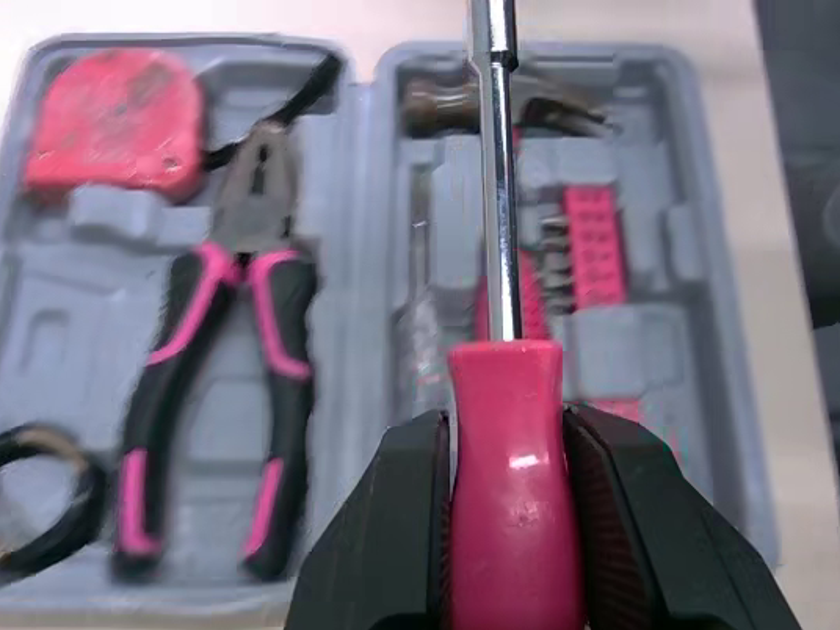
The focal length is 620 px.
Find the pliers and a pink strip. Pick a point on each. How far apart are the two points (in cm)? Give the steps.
Pliers: pixel (248, 246), depth ≈ 20.5 cm
Pink strip: pixel (220, 270), depth ≈ 20.2 cm
Difference in the image plane ≈ 1.2 cm
Depth difference = 20.5 − 20.2 = 0.3 cm
Straight-line distance = √(difference in the image plane² + depth difference²) = √(1.2² + 0.3²) = 1.2 cm
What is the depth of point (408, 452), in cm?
7.9
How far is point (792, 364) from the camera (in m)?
0.215
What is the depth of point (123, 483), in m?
0.181
